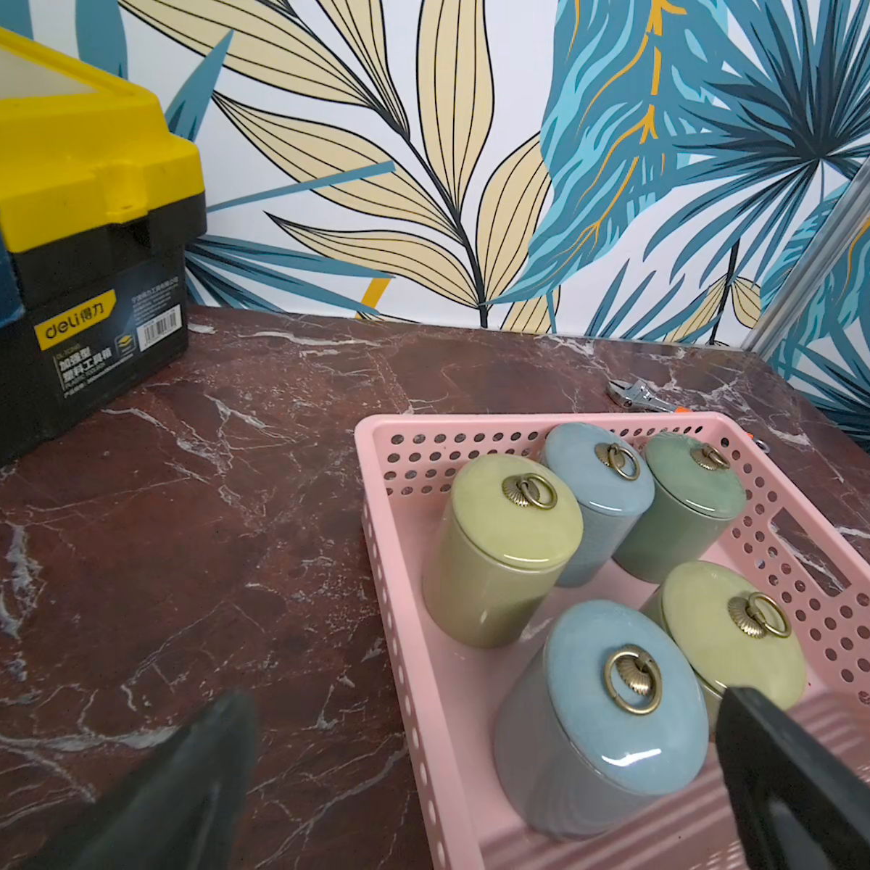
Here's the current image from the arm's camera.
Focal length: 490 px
If the picture were mirrored top-to-bottom, would the yellow-green canister at [508, 539] then sit nearer the top edge than the light blue tea canister at [599, 741]?
no

If the camera pans right, does the yellow toolbox at [1, 197] leave the frame later or earlier than whatever is at the centre right now?
earlier

Suppose a haze effect is added that grows stronger toward the top of the picture; which of the light blue tea canister at [599, 741] or the yellow-green canister at [508, 539] looks hazier?
the yellow-green canister

